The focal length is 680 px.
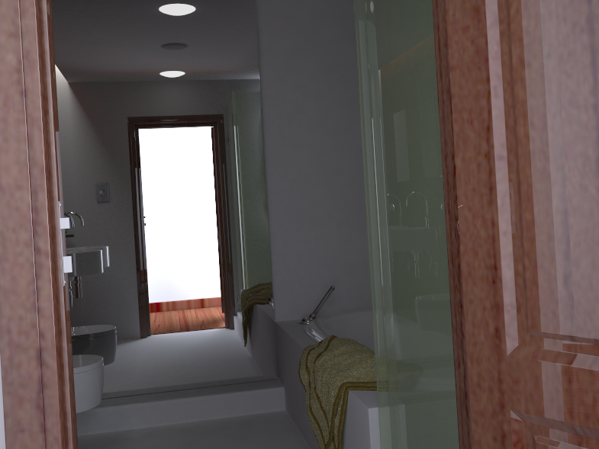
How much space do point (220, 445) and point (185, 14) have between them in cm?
227

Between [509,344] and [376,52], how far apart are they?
3.75 ft

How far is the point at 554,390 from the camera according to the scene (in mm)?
1050

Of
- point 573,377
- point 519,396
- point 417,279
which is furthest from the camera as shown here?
point 417,279

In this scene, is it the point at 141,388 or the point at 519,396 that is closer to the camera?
the point at 519,396

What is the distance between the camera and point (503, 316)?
112 cm

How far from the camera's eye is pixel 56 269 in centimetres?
108

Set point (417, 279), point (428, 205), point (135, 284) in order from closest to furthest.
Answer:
point (428, 205), point (417, 279), point (135, 284)

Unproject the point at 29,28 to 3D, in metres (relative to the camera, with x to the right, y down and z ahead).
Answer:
(-0.42, -0.30, 1.04)

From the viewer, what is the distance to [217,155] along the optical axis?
12.3 feet

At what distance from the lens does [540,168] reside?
3.43ft

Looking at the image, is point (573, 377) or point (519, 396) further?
point (519, 396)

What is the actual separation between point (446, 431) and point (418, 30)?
997 mm

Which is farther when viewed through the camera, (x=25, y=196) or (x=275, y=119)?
(x=275, y=119)

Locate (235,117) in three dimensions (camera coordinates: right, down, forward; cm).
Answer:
(-36, -60, 378)

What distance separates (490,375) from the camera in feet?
3.76

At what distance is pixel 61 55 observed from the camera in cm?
359

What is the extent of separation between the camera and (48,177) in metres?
1.07

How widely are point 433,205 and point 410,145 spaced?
21 cm

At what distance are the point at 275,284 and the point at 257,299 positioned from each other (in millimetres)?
134

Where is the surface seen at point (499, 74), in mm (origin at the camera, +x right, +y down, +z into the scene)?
(327, -246, 1098)

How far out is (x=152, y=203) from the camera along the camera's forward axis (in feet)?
12.1

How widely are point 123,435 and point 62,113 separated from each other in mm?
1703
